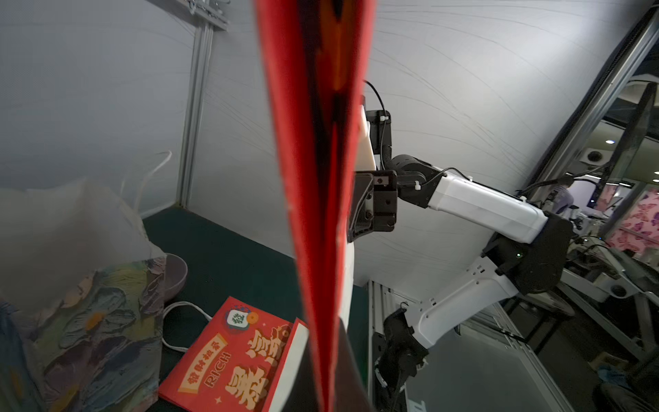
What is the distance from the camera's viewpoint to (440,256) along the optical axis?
0.742m

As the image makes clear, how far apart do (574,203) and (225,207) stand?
94.3cm

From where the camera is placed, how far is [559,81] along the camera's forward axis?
0.561 m

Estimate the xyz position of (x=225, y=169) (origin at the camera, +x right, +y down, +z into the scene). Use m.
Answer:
(-0.339, -0.094, 0.783)

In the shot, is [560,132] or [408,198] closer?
[408,198]

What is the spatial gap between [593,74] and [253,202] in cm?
96.4

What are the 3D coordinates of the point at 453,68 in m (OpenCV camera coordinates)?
(0.331, -0.315, 0.594)

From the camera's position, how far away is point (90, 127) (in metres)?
0.493

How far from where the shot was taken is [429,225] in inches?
28.33

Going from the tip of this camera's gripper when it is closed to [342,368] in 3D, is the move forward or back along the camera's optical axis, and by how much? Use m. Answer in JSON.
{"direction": "back", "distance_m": 0.029}

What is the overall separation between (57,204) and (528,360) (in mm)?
1180

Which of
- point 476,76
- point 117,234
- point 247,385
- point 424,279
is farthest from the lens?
point 424,279

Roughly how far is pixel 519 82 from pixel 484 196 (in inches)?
16.56

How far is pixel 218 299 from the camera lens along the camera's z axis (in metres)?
0.539

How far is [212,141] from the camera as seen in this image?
76.8 cm

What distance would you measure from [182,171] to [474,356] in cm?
106.5

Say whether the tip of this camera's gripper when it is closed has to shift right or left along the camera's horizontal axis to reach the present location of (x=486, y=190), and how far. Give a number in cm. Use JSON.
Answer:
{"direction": "right", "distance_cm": 25.3}

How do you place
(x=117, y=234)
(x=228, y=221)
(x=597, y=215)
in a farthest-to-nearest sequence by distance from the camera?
(x=228, y=221), (x=597, y=215), (x=117, y=234)

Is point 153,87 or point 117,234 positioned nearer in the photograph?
point 117,234

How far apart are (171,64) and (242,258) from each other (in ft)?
1.764

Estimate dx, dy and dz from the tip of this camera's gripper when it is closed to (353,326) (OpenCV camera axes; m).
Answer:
(0.073, 0.268, 0.518)

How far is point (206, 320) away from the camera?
486 millimetres

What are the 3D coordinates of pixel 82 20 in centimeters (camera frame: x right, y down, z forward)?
(-44.5, -30.4, 41.9)

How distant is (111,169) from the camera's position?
0.563 m

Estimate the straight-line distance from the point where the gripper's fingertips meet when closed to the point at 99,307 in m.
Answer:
0.268

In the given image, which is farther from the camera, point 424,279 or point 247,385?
point 424,279

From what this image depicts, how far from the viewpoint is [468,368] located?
24.26 inches
